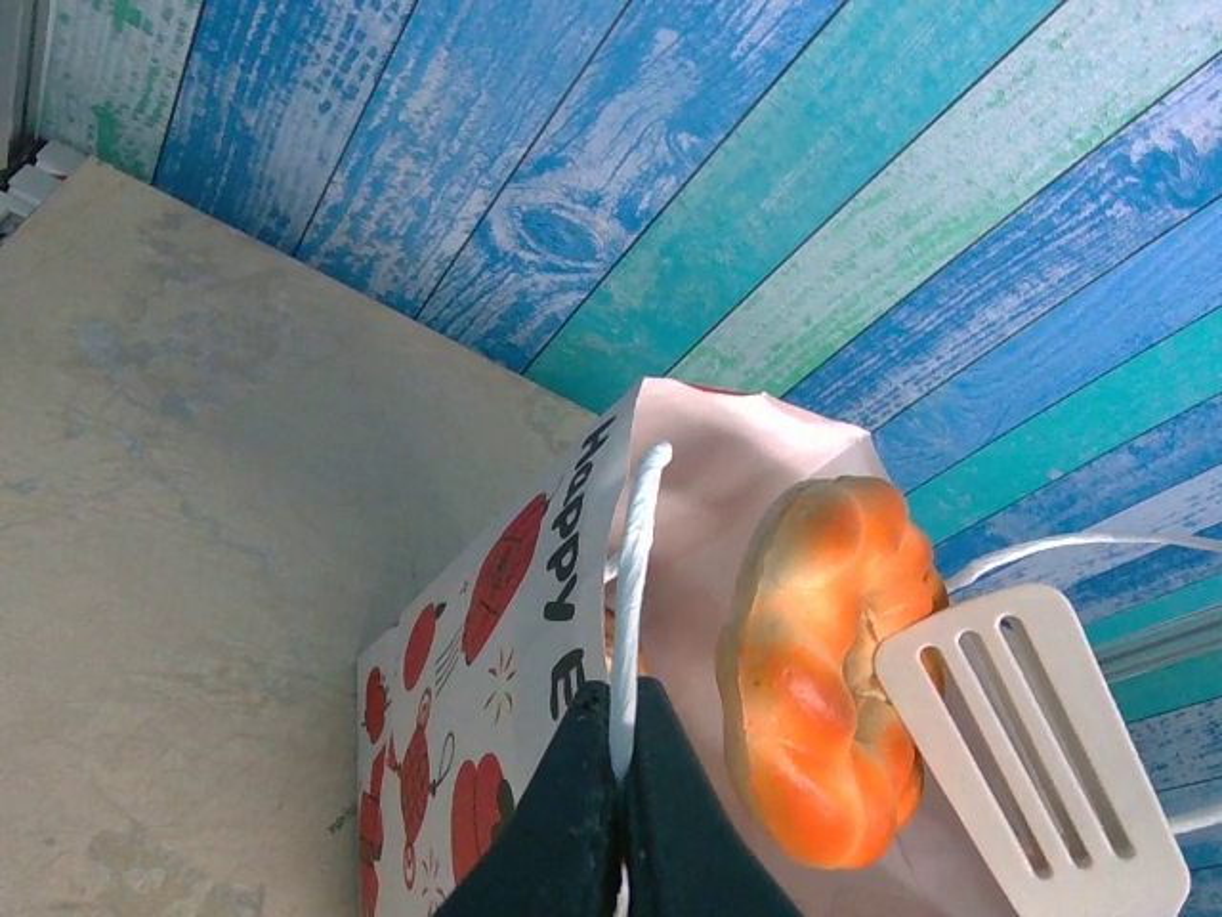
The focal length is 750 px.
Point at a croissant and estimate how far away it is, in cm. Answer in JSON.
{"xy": [837, 574], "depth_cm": 17.9}
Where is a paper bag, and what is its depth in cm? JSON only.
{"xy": [468, 686], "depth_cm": 24.0}
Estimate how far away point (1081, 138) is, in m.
0.459
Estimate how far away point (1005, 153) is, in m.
0.468
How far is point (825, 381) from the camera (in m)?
0.617
